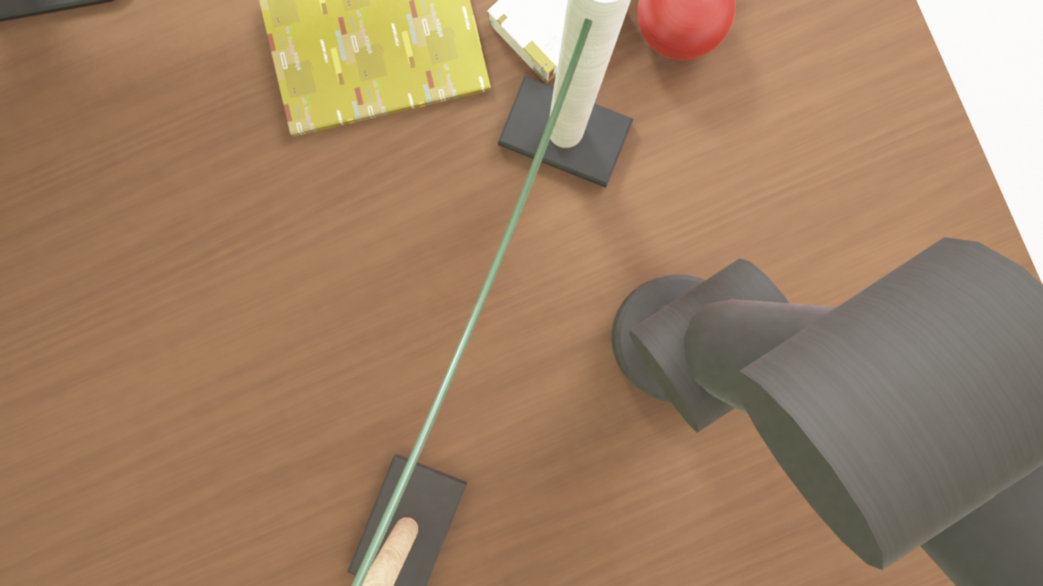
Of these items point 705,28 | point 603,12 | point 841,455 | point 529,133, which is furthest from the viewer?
point 529,133

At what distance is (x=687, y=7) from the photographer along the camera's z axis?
0.61 meters

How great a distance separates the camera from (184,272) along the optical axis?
67.3 cm

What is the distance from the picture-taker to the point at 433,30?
2.190ft

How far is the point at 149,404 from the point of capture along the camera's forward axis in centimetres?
67.1

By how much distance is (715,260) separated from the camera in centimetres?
67.4

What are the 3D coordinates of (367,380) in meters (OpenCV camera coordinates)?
(-0.128, 0.073, 0.671)

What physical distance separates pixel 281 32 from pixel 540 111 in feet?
0.74

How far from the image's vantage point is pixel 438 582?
667mm

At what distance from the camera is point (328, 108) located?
2.185 ft

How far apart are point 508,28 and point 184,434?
1.407 ft

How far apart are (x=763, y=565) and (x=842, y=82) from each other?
1.346ft

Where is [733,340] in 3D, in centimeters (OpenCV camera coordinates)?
(10.2, 2.3, 38.7)

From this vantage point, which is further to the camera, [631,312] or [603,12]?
[631,312]

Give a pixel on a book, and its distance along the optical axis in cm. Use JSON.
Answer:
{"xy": [371, 57], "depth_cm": 66.7}

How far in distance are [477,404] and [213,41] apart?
1.243 ft

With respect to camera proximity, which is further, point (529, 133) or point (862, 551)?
point (529, 133)

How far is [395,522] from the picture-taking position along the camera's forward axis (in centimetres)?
65.4
